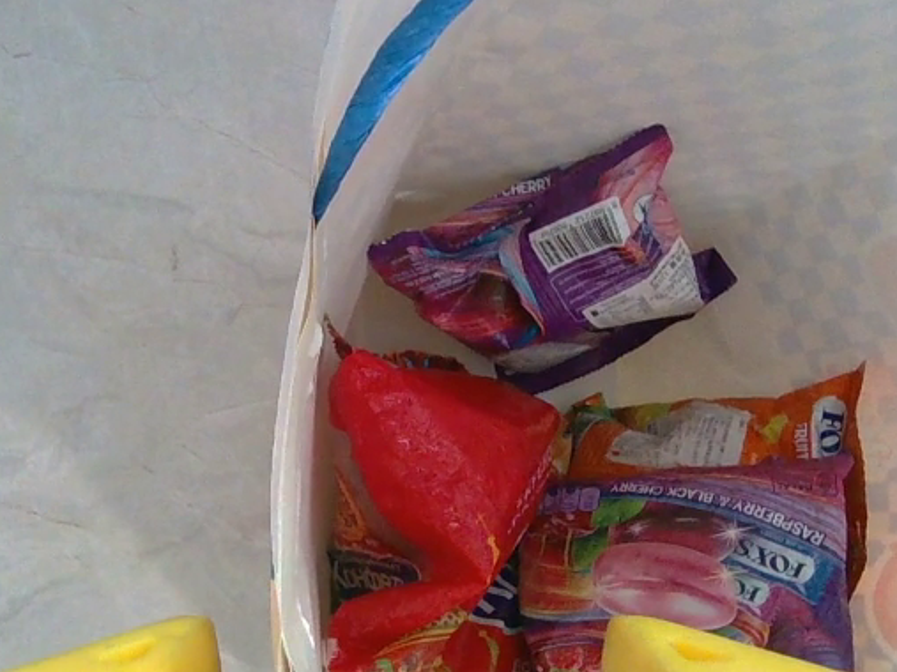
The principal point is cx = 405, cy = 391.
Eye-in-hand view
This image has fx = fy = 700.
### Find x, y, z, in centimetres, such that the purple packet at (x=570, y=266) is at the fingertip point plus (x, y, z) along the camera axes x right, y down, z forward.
(6.3, -8.4, 17.5)

